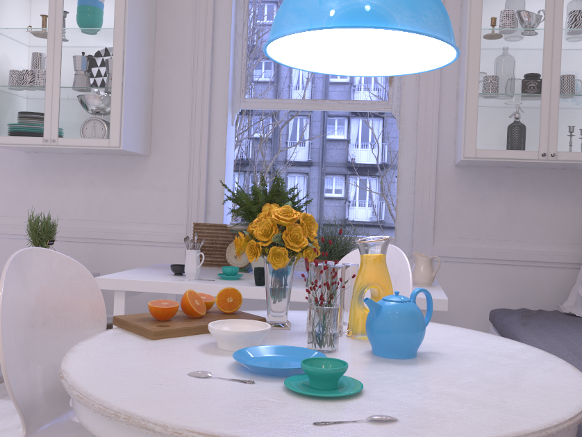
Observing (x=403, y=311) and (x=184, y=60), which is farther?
(x=184, y=60)

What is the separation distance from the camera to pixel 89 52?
3376mm

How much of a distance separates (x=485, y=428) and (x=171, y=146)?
9.97 ft

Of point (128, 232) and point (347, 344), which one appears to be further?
point (128, 232)

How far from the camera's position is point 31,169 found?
387cm

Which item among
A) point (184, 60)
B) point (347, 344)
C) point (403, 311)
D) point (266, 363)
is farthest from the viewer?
point (184, 60)

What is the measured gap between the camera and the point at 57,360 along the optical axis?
1.52 m

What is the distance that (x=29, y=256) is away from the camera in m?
1.44

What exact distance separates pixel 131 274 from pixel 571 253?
2312mm

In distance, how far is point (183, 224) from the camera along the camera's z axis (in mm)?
3711

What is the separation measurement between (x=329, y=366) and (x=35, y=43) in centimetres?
298

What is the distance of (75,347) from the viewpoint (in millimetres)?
1396

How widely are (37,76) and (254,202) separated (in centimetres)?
145

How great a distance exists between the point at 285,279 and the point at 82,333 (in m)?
0.54

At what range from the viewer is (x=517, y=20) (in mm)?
2997

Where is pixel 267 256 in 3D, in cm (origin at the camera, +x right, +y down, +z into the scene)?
(-6, 10, 158)

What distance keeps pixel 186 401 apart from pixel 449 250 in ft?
8.58

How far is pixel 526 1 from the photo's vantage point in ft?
9.80

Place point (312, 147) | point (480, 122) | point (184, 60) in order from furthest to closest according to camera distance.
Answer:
point (312, 147)
point (184, 60)
point (480, 122)

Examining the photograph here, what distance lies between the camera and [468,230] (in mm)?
3430

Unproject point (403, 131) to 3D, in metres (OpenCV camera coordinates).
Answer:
(0.65, -0.50, 3.52)

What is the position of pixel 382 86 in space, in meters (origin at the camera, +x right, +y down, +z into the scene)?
(0.54, -0.79, 3.65)

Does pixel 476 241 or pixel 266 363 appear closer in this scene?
pixel 266 363
